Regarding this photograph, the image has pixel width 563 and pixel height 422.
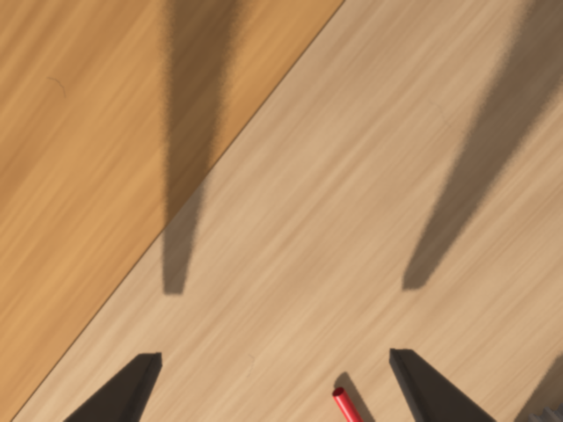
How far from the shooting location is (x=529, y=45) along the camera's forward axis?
128mm

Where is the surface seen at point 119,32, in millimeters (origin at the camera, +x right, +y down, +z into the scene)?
(-45, -49, 126)

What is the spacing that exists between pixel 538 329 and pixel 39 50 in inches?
6.77

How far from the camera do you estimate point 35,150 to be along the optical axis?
5.24 inches

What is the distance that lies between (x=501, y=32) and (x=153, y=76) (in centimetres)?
9.8

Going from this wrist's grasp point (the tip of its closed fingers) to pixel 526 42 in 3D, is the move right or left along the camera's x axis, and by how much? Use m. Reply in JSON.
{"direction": "right", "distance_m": 0.070}

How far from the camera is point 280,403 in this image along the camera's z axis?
0.499 ft

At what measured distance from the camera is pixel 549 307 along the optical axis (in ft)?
0.480

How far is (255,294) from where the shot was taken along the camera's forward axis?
0.470 feet

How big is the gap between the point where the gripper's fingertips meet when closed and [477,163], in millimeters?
82

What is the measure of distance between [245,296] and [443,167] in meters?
0.071

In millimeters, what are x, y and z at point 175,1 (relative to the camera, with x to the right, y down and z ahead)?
(-29, -57, 125)

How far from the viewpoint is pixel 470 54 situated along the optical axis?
0.129 m

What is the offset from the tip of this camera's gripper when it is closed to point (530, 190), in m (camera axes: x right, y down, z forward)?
(0.076, -0.049, 0.003)

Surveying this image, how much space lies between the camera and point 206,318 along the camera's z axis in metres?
0.145

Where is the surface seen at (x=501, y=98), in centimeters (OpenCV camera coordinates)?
(6.3, -3.2, 13.2)

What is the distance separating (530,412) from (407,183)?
3.59 inches

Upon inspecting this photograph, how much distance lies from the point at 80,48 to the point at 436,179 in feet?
0.354

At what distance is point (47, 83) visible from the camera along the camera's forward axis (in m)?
0.129

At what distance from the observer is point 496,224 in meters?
0.140

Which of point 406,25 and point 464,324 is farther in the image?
point 464,324

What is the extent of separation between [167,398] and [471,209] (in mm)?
114
